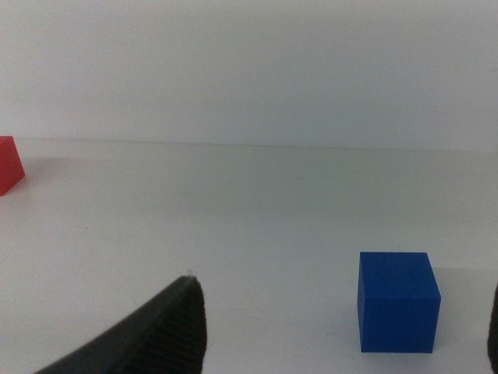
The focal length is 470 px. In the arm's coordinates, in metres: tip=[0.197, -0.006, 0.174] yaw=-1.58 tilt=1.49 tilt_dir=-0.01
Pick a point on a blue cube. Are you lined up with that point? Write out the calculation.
Blue cube: at (397, 300)
Spot straight below the gripper: below the image
Gap right in the image ~ 0.042 m
Gap up in the image ~ 0.151 m
Image right, in the arm's axes = (cos(yaw), sin(yaw)) = (cos(-1.58), sin(-1.58)) = (-0.009, -1.000)
Image up, in the arm's axes = (-sin(yaw), cos(yaw)) = (1.000, -0.009)
Move = gap right * image right + gap up * image up = 0.042 * (-0.009, -1.000) + 0.151 * (1.000, -0.009) = (0.151, -0.043) m
New position = tip + move = (0.197, -0.006) + (0.151, -0.043) = (0.348, -0.049) m
Distance to move = sqrt(0.151**2 + (-0.043)**2) = 0.157 m
Lined up (within 0.02 m)? 0.157 >= 0.02, so no
